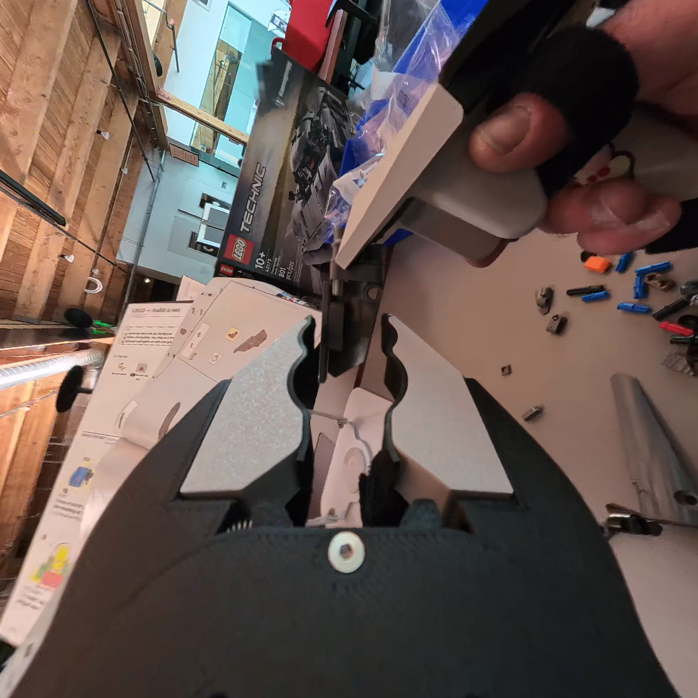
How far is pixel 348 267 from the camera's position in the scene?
0.122 m

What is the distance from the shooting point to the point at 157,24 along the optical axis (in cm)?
470.2

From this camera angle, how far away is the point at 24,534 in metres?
4.995

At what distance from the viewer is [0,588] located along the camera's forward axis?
174.14 inches

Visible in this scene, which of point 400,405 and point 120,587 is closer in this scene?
point 120,587

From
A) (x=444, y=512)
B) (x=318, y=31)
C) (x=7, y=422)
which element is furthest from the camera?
(x=7, y=422)

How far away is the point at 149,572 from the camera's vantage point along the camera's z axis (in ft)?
0.164

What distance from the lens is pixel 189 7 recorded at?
4880mm

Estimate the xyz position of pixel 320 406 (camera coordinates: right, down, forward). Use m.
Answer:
(-0.061, 0.121, 0.621)

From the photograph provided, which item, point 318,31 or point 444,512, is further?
point 318,31

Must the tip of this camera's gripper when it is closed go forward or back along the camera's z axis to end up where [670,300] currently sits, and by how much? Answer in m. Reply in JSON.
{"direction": "forward", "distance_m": 0.032}

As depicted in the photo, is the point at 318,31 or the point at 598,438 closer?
the point at 598,438

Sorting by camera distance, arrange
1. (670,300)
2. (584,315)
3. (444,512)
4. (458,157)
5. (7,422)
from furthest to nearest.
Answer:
(7,422) → (584,315) → (670,300) → (458,157) → (444,512)

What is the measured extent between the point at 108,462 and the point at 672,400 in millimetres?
532

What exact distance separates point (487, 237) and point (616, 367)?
144 mm

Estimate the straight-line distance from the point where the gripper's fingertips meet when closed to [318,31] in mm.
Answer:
2707

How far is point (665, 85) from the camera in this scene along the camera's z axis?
9.2 cm

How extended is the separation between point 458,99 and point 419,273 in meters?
0.339

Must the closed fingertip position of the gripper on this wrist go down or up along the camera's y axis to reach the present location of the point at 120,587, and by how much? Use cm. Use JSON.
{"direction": "down", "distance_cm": 5.5}

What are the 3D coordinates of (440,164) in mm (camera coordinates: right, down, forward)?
(33, -66, 105)

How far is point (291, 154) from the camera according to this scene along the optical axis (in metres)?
0.508

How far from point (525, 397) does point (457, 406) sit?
20.3 cm

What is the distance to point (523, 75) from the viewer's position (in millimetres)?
90

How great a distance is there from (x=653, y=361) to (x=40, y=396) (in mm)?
6338

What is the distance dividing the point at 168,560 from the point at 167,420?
0.333 meters

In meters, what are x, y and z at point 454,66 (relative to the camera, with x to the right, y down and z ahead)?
(0.032, -0.086, 0.089)

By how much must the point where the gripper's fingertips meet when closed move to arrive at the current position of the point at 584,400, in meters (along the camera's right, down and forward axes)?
(0.168, 0.052, 0.058)
